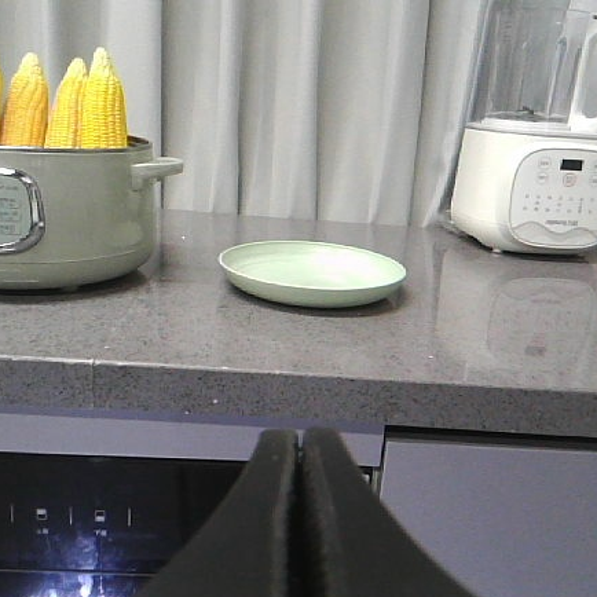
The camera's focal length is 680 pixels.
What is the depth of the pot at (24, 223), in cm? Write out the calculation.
Real span ≈ 12.3 cm
Edges: (21, 288), (29, 148)
Apparent span = √((29 - 21)² + (288 - 148)²) = 140 px
Depth = focal length × real span / apparent span = 680 × 12.3 / 140 = 59.7 cm
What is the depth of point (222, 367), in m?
0.513
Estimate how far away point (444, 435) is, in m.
0.547
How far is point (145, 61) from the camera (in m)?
1.029
